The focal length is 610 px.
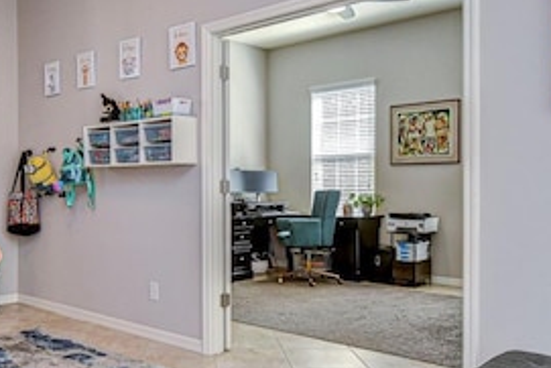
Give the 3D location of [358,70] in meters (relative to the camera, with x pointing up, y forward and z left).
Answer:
(1.39, 7.55, -0.95)

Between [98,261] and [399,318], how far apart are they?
7.95 feet

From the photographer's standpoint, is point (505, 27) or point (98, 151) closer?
point (505, 27)

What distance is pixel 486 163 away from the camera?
9.19ft

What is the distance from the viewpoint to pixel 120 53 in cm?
436

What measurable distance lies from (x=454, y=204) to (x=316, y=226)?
1511 mm

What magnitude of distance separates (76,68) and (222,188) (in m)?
1.76

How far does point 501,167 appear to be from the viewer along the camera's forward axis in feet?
9.07

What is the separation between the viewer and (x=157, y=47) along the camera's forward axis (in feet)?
13.6

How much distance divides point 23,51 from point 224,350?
10.7 feet

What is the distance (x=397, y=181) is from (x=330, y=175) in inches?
34.5

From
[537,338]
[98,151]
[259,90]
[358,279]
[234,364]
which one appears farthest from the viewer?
[259,90]

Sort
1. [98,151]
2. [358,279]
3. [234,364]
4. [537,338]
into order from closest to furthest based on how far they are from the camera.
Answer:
[537,338] → [234,364] → [98,151] → [358,279]

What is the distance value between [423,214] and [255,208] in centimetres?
190

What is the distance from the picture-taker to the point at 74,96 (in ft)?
15.5

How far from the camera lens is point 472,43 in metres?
2.82

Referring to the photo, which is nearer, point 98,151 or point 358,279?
point 98,151

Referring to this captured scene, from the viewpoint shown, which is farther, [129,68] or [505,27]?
[129,68]

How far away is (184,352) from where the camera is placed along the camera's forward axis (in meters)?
3.89

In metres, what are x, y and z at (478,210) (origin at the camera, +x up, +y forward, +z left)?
(-0.11, 2.82, -0.86)

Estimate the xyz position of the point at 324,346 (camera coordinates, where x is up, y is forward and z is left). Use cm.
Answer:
(-108, 416, -29)

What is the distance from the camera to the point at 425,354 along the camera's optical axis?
4.03 metres

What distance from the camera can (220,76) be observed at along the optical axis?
3948mm
